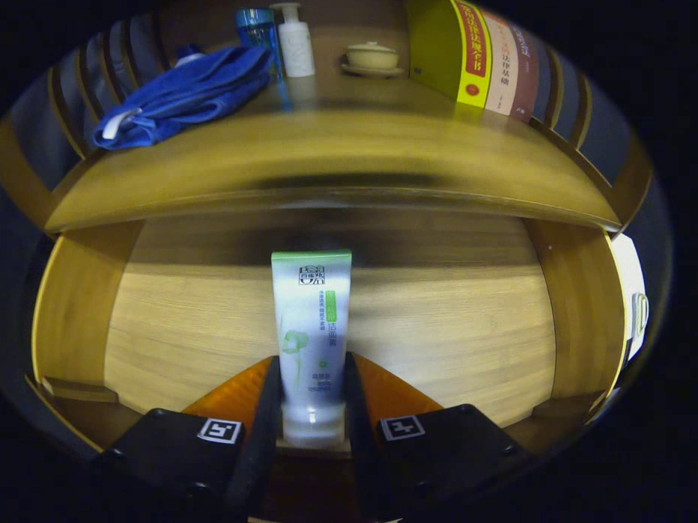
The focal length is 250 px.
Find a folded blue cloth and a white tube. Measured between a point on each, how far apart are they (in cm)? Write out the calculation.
Folded blue cloth: pixel (186, 96), depth ~ 14.7 cm
White tube: pixel (311, 336), depth ~ 12.2 cm
Gap across the image ~ 24.4 cm
Depth gap = 14.7 - 12.2 = 2.5 cm
Straight-line distance = sqrt(gap across the image**2 + depth gap**2) = sqrt(24.4**2 + 2.5**2) = 24.5 cm
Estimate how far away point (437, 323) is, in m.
0.196
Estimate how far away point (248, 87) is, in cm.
18.8
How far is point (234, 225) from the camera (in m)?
0.280
